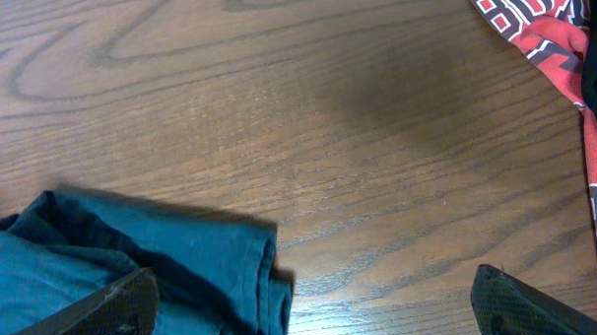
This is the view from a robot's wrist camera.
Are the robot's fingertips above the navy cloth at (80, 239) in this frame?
no
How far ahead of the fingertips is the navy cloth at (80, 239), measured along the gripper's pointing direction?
14.6 centimeters
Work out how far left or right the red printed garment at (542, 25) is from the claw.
right by 14.2 centimeters
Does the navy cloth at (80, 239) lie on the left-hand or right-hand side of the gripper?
left
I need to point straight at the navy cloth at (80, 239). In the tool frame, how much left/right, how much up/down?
left by 19.5 centimeters, down by 8.8 centimeters
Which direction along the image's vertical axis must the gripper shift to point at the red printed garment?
up
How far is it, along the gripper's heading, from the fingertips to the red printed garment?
14.7 centimeters
